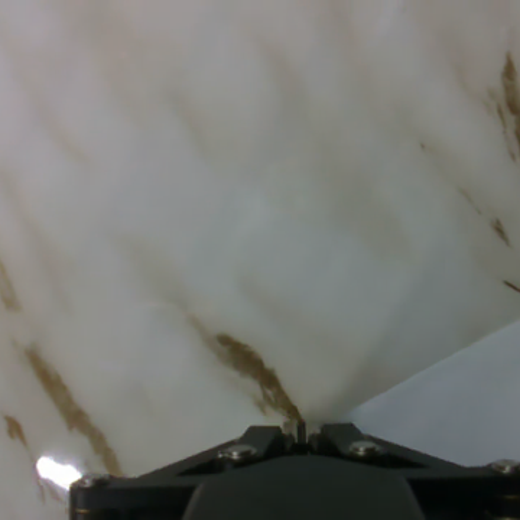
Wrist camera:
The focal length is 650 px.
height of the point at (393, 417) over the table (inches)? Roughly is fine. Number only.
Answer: 0
